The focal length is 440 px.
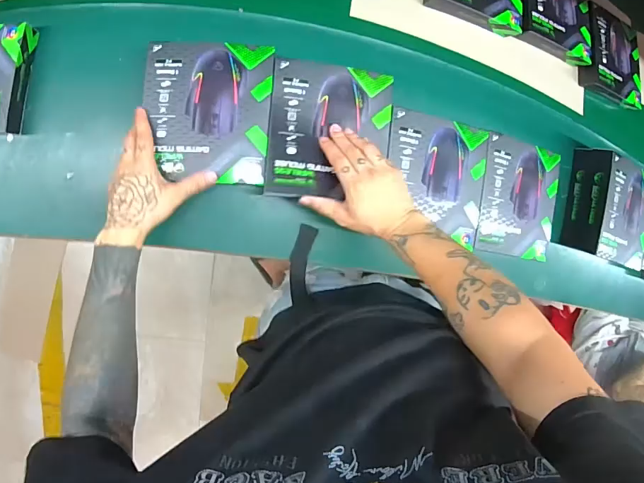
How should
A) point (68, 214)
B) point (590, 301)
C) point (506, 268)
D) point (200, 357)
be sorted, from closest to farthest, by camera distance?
point (68, 214)
point (506, 268)
point (590, 301)
point (200, 357)

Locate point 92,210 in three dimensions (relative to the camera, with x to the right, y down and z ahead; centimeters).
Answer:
(-30.9, -5.4, 53.5)

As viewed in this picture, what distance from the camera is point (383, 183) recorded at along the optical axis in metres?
0.506

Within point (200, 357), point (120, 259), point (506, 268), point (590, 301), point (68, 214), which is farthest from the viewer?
point (200, 357)

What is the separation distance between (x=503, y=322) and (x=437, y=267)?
0.103m

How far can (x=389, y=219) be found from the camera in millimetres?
514

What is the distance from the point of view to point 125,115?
1.714ft

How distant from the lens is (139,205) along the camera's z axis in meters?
0.445

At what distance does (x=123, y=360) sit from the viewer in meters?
0.399

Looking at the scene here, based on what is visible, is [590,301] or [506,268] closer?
[506,268]

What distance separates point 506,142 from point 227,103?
1.346ft

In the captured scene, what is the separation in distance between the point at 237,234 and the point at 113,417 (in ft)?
0.950

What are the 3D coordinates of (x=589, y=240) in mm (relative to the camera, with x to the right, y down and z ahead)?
(449, -24, 630)

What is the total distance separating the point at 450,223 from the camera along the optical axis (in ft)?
1.989

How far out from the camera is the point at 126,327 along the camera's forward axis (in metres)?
0.415

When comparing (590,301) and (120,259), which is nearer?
(120,259)

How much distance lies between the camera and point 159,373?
4.314ft

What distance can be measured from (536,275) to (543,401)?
476 millimetres

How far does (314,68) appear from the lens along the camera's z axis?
531mm

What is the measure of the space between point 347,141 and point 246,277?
0.731 meters

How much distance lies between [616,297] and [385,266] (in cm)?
56.4

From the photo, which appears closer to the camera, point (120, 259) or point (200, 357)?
point (120, 259)

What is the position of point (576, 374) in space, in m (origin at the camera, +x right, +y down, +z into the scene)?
(0.215, 0.098, 0.304)
